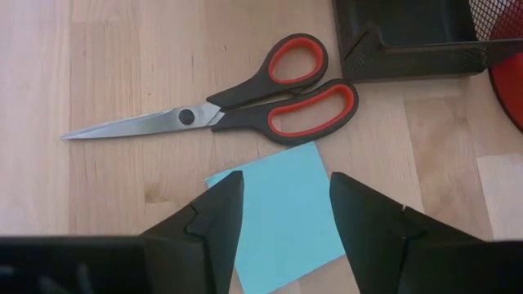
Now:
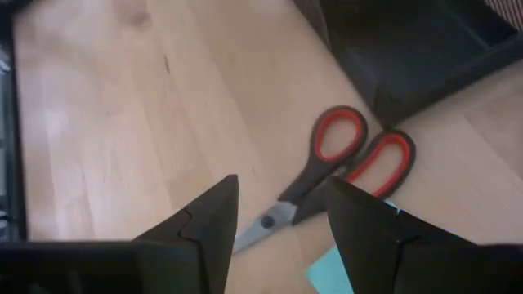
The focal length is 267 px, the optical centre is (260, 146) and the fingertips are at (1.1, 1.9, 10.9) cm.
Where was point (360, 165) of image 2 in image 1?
[304, 100]
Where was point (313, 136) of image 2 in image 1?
[272, 52]
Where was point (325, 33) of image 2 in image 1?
out of view
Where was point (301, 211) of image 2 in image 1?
[226, 121]
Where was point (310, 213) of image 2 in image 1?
[235, 127]
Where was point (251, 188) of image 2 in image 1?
[182, 76]
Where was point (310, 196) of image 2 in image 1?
[242, 111]
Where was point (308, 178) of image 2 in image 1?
[247, 92]
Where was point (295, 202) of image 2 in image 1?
[224, 109]
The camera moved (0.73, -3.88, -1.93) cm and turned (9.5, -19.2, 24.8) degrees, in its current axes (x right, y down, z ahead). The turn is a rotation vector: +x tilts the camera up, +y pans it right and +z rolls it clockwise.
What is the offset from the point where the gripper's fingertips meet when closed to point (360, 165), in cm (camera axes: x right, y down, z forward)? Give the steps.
In image 1: (304, 100)
Lens distortion: small
Corrected for the turn = (304, 100) rotated by (-9.5, 19.2, -24.8) degrees = (383, 106)
Disparity in y = 106 - 165 = -59 px
Pixels from centre = 106 - 146 = -40 px
Depth = (focal length * move down - pixels from centre * move ahead) / disparity = (267 * (-3.88) - (-40) * (-1.93)) / (-59) = (-1035.96 - 77.2) / (-59) = -1113.16 / (-59) = 18.9 cm
Right of the camera = (x - centre x) * depth / focal length = (360 - 260) * 18.9 / 267 = 7.1 cm
Down from the camera = (y - centre y) * depth / focal length = (165 - 146) * 18.9 / 267 = 1.3 cm
From the fingertips = (right, down, depth) - fingertips = (7.1, 1.3, 18.9) - (1.1, 1.9, 10.9) = (6.0, -0.6, 8.0) cm
Is that point where the fingertips would close? no
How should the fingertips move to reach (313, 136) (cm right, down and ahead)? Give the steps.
In image 1: (272, 52)
Lens distortion: small
Corrected for the turn = (272, 52) rotated by (-9.5, 19.2, -24.8) degrees = (328, 80)
Disparity in y = 80 - 136 = -56 px
Pixels from centre = 80 - 146 = -66 px
Depth = (focal length * move down - pixels from centre * move ahead) / disparity = (267 * (-3.88) - (-66) * (-1.93)) / (-56) = (-1035.96 - 127.38) / (-56) = -1163.34 / (-56) = 20.8 cm
Right of the camera = (x - centre x) * depth / focal length = (313 - 260) * 20.8 / 267 = 4.1 cm
Down from the camera = (y - centre y) * depth / focal length = (136 - 146) * 20.8 / 267 = -0.8 cm
From the fingertips = (right, down, depth) - fingertips = (4.1, -0.8, 20.8) - (1.1, 1.9, 10.9) = (3.0, -2.7, 9.9) cm
Is that point where the fingertips would close? no
